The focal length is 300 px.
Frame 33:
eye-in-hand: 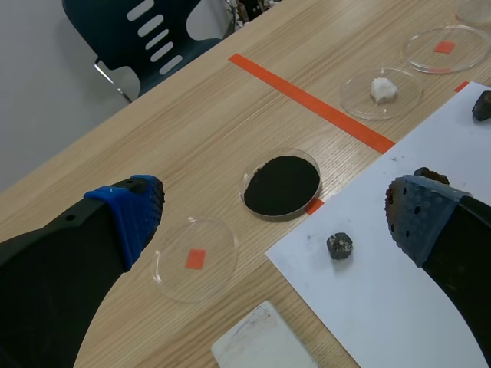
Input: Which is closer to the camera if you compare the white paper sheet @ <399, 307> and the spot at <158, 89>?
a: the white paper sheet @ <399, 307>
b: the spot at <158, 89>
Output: a
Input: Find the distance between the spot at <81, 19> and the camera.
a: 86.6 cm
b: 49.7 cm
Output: a
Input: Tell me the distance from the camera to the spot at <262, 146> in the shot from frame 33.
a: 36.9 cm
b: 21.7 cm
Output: a
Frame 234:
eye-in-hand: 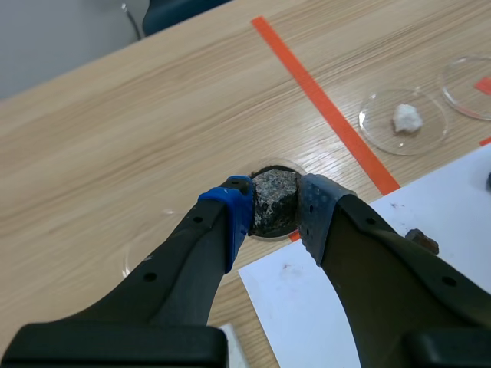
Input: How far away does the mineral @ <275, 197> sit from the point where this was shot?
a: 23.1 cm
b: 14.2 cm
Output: b
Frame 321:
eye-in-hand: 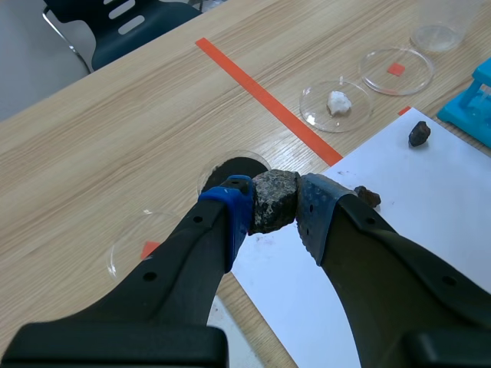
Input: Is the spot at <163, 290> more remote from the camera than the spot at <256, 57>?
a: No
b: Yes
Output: a
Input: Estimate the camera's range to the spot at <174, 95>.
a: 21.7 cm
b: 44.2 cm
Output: b
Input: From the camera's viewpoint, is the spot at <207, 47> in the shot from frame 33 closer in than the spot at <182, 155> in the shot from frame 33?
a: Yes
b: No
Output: b
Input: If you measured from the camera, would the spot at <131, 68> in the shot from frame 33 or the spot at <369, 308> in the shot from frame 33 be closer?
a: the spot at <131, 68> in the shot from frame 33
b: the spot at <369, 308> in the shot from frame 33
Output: b
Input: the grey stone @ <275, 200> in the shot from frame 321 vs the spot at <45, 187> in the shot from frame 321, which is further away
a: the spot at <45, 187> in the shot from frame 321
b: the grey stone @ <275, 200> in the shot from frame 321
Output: a
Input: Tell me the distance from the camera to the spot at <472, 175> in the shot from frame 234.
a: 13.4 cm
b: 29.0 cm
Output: b
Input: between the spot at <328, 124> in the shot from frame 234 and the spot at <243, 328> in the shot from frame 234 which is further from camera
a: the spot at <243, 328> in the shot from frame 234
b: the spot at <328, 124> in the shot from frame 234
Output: b
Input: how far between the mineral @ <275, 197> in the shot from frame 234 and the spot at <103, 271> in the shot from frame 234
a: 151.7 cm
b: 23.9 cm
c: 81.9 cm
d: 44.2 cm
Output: b
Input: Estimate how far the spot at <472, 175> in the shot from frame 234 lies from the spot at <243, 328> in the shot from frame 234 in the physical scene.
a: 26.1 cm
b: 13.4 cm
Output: a
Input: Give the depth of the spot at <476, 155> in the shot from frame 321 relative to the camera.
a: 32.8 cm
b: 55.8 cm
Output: a
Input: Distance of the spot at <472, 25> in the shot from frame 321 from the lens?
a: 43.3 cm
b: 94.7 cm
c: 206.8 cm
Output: a
